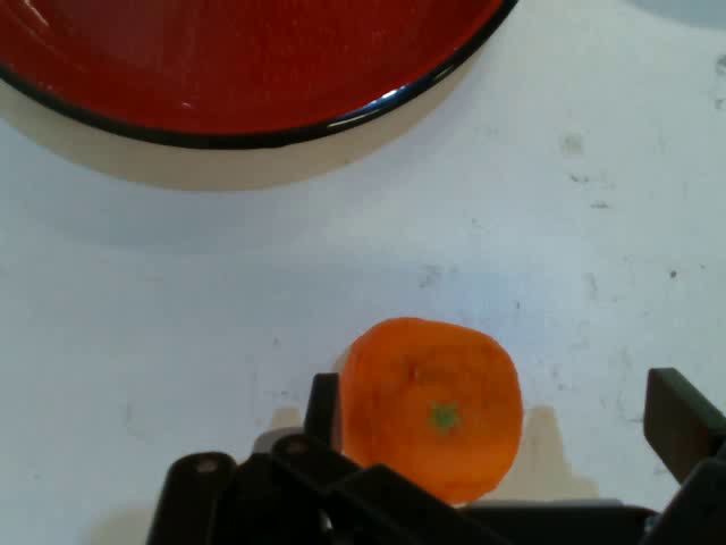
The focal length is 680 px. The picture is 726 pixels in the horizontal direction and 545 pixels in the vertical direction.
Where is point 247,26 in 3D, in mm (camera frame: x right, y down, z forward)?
(-45, -96, 271)

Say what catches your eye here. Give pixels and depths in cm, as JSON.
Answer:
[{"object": "orange", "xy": [430, 402], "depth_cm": 20.0}]

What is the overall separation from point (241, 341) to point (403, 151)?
9.6 cm

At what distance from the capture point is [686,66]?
27.8 centimetres

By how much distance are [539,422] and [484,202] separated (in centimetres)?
8.4

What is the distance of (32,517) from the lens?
0.235 meters

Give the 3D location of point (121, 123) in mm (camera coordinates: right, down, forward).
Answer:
(-83, -51, 236)

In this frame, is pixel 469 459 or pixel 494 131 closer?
pixel 469 459

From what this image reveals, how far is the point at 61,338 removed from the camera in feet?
0.812

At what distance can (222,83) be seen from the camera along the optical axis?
264mm

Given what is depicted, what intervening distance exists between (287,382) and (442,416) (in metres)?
0.070

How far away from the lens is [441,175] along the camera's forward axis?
266mm

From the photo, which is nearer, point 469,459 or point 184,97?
point 469,459

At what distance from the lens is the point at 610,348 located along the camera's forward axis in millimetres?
253

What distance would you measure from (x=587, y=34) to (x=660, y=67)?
0.105ft

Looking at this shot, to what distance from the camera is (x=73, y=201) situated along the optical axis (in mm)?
258

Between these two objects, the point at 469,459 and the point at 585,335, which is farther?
the point at 585,335

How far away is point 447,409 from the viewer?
200mm
